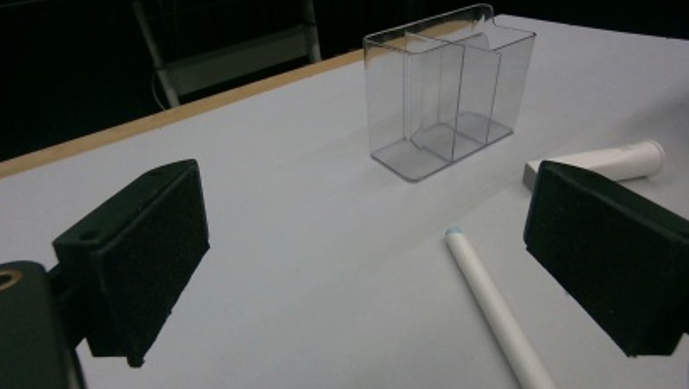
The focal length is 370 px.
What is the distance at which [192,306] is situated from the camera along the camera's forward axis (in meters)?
0.219

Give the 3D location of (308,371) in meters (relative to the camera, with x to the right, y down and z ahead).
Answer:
(-0.018, 0.087, 0.181)

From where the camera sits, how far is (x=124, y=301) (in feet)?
0.212

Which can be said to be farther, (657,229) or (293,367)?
(293,367)

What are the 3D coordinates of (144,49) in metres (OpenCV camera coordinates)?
(-0.906, -0.656, 1.644)

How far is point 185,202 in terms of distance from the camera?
8.2 cm

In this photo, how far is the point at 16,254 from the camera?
0.895 ft

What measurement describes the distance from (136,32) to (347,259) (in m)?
1.808

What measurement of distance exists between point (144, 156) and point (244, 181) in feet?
0.437

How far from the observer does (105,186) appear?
13.30 inches

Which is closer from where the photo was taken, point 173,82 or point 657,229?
point 657,229

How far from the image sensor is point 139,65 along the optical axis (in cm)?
167.2

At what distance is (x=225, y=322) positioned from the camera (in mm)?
208

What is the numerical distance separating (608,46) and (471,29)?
29.4 centimetres

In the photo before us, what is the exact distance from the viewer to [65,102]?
1.655 metres

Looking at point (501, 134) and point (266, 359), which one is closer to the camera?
point (266, 359)

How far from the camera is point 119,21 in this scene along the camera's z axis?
155.1 cm

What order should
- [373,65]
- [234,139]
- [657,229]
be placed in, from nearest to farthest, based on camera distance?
[657,229] → [373,65] → [234,139]

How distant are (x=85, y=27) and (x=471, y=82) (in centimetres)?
185.6

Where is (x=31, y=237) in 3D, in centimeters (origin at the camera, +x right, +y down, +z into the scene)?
(-25.0, 3.4, 28.7)

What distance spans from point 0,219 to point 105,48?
64.70 inches

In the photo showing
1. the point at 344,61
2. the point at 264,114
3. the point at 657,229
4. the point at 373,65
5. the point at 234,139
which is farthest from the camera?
the point at 344,61

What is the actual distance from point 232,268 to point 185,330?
4.9 cm
